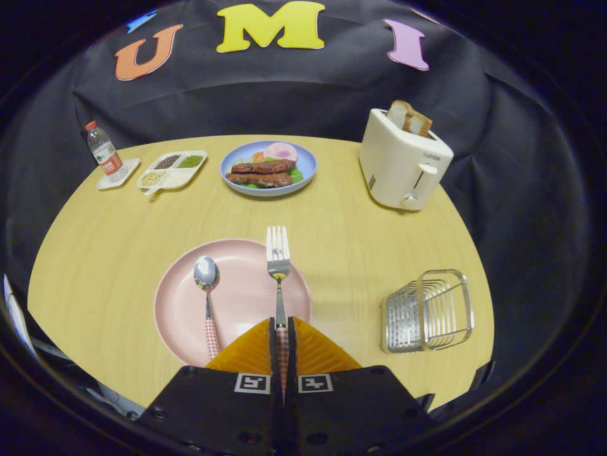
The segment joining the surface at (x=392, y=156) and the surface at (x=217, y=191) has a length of 33.1 cm.
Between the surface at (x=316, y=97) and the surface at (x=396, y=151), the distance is 41.5 cm.
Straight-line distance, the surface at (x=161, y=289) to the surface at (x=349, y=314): 24.8 cm.
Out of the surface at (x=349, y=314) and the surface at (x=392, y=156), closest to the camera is the surface at (x=349, y=314).
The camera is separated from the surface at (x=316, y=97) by 51.7 cm.
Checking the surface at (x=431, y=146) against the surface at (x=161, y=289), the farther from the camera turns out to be the surface at (x=431, y=146).
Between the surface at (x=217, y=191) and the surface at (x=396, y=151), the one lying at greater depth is the surface at (x=217, y=191).
